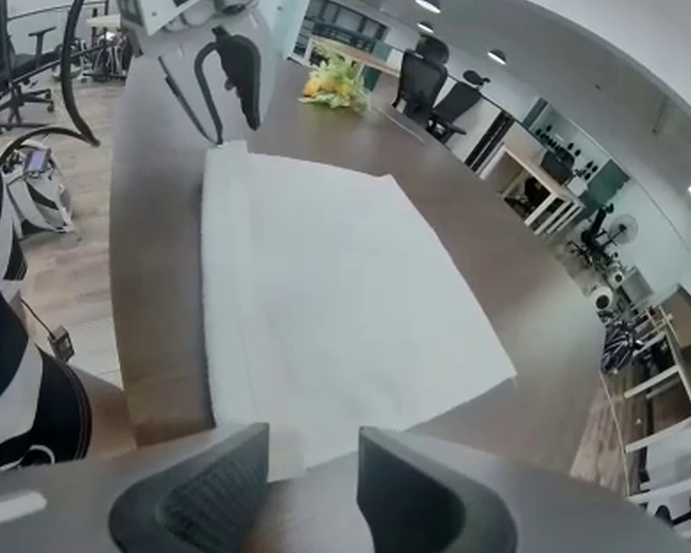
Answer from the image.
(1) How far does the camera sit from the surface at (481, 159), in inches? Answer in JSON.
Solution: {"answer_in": 105.4}
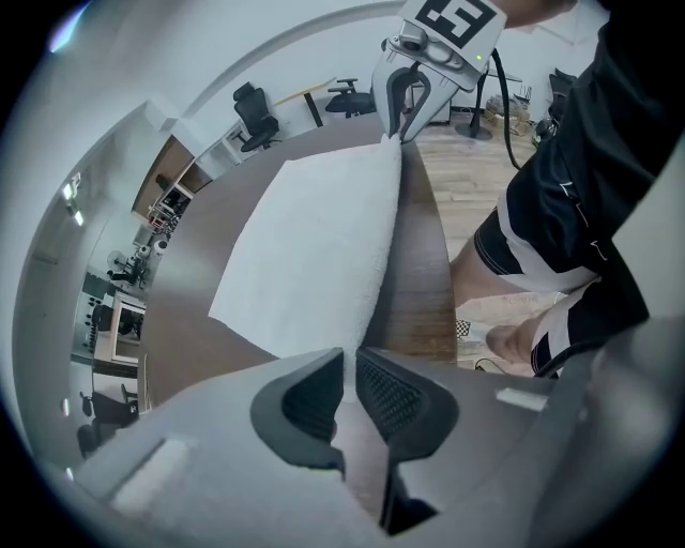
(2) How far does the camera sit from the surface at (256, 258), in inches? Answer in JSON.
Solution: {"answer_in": 7.8}
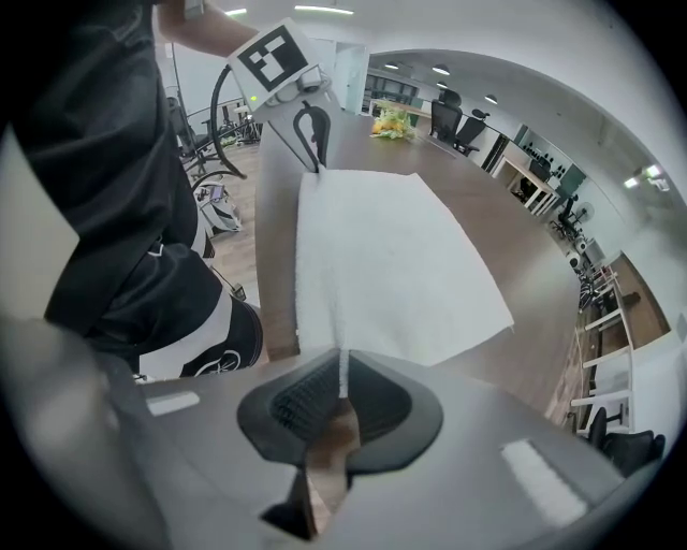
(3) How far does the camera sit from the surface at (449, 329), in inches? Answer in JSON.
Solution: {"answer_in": 5.2}
